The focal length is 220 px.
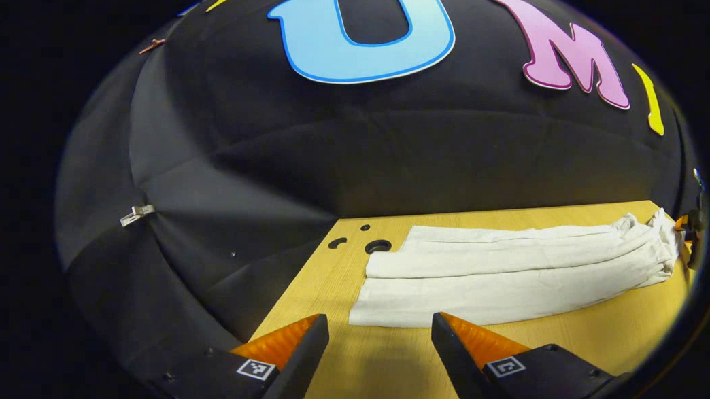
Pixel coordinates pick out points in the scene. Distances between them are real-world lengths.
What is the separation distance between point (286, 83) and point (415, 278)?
1.427 ft

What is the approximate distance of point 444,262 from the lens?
0.317m

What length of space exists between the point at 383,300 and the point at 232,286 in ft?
1.518

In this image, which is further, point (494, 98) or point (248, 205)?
point (248, 205)

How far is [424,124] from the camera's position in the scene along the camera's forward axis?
0.340 m

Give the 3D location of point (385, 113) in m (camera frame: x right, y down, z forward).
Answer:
(0.048, -0.166, 0.342)

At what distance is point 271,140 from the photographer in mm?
410

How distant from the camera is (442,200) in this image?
453 millimetres

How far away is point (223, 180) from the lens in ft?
1.504

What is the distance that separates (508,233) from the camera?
346 millimetres

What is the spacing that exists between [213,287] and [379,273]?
0.478 meters

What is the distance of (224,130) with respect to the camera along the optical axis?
402 mm

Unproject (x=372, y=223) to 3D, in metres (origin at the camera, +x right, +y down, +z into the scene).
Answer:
(0.042, 0.066, 0.524)

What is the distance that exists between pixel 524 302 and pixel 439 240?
22.1 centimetres

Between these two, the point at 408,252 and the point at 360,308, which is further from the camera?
the point at 408,252

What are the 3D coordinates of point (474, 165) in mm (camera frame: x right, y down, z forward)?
(228, -80, 372)

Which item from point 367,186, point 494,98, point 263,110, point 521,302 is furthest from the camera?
point 367,186

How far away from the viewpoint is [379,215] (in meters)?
0.522

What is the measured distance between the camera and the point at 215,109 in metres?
0.372

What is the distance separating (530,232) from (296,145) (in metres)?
0.507

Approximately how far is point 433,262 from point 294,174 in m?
0.347

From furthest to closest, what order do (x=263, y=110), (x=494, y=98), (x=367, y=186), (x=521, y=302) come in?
1. (x=367, y=186)
2. (x=263, y=110)
3. (x=494, y=98)
4. (x=521, y=302)

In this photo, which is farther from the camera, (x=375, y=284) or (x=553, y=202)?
(x=553, y=202)
